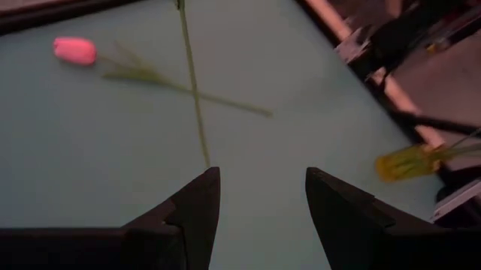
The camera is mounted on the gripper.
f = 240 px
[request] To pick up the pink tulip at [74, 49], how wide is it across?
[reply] Roughly 1.3 inches
